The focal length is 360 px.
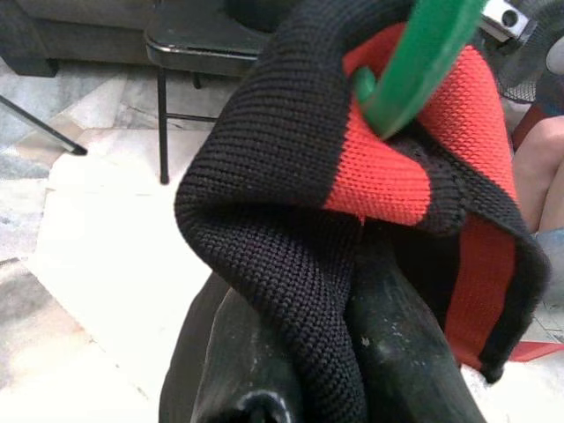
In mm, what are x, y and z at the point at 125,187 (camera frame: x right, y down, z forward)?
(-411, -65, 917)

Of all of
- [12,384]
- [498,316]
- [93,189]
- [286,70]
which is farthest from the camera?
[93,189]

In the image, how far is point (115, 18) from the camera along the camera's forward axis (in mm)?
940

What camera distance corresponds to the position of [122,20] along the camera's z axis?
94.5 centimetres

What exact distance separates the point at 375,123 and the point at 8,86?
138.1 centimetres

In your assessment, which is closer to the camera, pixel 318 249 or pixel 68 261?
pixel 318 249

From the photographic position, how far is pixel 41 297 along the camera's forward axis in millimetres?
745

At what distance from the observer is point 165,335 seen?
732 mm

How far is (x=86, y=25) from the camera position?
0.961 meters

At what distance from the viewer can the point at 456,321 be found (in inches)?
3.45

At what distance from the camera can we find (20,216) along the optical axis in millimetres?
844

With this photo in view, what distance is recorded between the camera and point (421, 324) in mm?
61

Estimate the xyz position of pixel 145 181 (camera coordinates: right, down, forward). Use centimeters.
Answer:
(-36.5, -8.2, 93.4)

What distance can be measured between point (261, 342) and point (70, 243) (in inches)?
35.87

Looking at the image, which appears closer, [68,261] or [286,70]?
[286,70]

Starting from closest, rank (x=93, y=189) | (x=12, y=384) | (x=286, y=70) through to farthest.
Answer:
1. (x=286, y=70)
2. (x=12, y=384)
3. (x=93, y=189)

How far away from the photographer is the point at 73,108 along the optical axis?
105.0cm

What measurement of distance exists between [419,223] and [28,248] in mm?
959

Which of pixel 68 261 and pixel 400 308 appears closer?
pixel 400 308

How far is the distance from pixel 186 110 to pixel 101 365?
2.415 feet

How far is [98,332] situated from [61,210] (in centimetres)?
33.3

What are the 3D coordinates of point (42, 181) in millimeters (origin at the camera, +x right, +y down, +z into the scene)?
(-616, -78, 901)

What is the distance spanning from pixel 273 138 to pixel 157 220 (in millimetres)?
882
